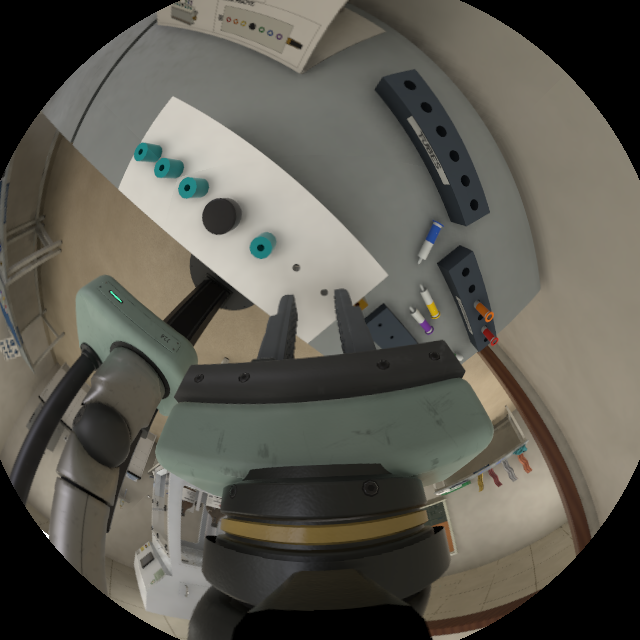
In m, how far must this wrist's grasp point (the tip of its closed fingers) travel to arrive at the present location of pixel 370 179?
0.222

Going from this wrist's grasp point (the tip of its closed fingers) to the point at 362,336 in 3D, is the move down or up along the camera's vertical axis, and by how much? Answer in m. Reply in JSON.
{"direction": "down", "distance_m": 0.022}

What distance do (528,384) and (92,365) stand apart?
1.877 metres

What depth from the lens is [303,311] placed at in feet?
0.671

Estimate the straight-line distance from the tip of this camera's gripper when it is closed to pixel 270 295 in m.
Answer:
0.054

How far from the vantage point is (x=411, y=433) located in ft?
0.153

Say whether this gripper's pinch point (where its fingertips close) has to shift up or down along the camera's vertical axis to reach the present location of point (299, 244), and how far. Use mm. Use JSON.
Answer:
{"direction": "up", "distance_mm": 50}

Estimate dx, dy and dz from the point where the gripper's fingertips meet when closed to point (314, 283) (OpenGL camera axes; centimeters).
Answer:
(-0.1, 2.0, -2.6)

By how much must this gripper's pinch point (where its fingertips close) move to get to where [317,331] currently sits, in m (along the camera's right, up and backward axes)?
(0.001, -0.025, -0.055)

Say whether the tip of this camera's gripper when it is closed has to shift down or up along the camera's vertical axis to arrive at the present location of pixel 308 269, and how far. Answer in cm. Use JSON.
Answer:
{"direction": "up", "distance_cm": 3.1}

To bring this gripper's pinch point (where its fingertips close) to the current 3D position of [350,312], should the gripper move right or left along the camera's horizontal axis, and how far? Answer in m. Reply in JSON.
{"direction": "right", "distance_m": 0.022}

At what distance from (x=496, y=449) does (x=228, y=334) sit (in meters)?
4.771

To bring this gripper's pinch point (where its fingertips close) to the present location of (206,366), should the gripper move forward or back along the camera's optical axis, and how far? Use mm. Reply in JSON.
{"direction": "back", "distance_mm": 85}

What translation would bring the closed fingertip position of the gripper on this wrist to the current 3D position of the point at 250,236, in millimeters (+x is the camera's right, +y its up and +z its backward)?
(-56, 58, 0)

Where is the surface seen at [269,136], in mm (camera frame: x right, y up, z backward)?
(-71, 257, -210)

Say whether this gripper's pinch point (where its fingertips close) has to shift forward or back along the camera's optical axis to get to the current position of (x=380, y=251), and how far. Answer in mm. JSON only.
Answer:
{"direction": "forward", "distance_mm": 148}

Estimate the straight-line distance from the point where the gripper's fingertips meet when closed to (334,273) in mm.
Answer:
39

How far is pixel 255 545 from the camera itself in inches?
0.91

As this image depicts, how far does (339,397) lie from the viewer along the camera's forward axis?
6.3cm

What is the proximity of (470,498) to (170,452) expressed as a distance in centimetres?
484.9
